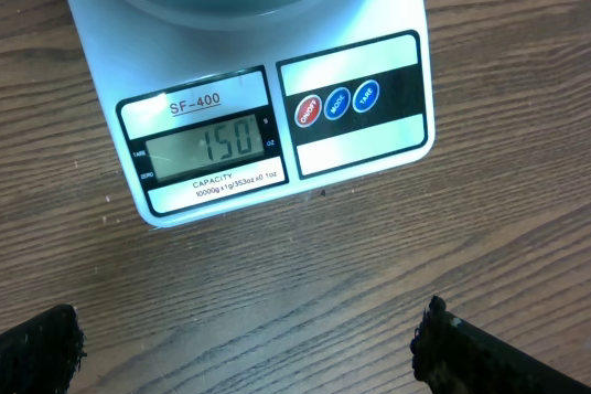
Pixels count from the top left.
From the wrist cam's viewpoint, getting the tool on the display means going up.
The vertical component of the scale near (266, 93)'s offset from the gripper axis, in the wrist image, is 44 mm up.
The horizontal offset in the image from the tool tip to the scale is 5 mm right.
In this image, the display sits on the gripper's left.
